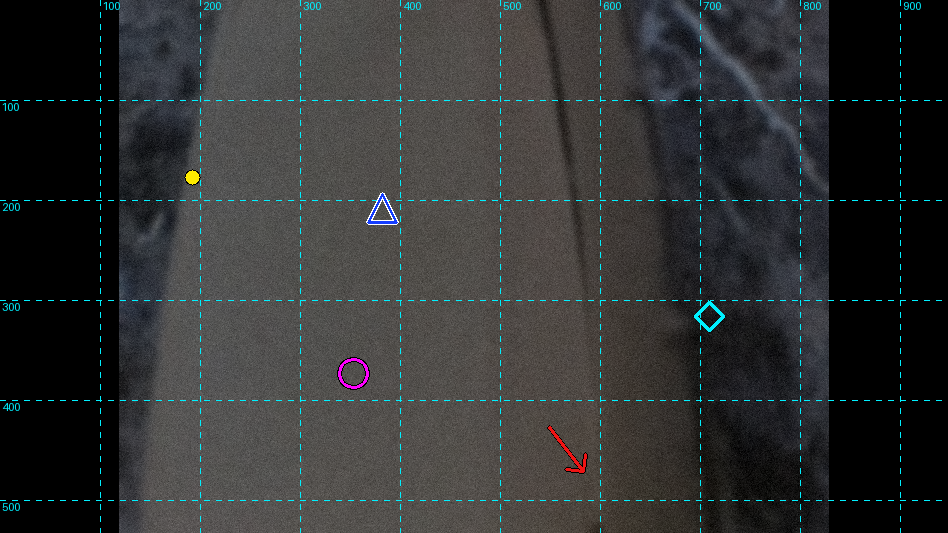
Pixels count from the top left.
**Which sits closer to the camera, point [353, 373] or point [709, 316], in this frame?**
point [353, 373]

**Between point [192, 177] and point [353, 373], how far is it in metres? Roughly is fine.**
approximately 0.03 m

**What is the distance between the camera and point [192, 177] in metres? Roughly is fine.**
approximately 0.08 m

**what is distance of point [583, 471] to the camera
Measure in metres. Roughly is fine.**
approximately 0.07 m

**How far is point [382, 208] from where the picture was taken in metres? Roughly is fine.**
approximately 0.08 m

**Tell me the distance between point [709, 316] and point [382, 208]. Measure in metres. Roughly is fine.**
approximately 0.12 m

